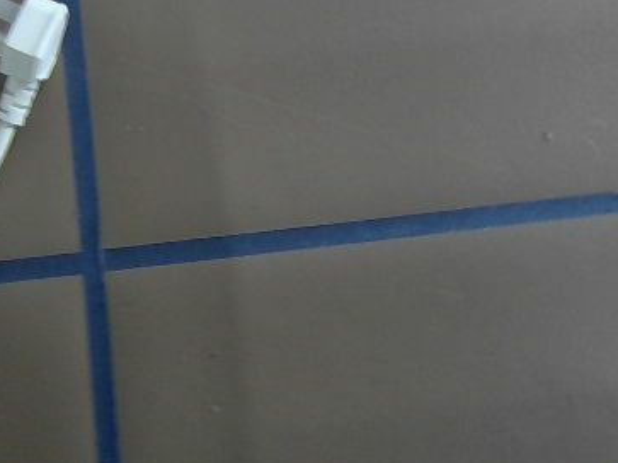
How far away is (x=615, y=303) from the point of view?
1.153ft

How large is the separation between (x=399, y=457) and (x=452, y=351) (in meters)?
0.05

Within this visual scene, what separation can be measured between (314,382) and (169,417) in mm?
64

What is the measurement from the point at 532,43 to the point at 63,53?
0.21 m

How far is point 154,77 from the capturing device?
352mm

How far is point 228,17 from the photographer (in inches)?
14.00

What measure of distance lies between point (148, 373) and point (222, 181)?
0.294 ft

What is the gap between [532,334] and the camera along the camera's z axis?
0.35 metres

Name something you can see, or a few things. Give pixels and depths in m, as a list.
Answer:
- loose white plug (12, 36): 0.327 m

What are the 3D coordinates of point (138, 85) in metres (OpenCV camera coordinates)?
(-0.076, -0.065, 0.351)

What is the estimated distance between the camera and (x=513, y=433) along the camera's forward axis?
1.128 ft

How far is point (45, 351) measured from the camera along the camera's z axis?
33.9 centimetres

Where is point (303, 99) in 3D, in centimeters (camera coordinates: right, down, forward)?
(-0.2, -5.9, 35.4)

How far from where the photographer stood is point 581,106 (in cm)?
35.9

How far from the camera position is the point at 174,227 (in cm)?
34.6
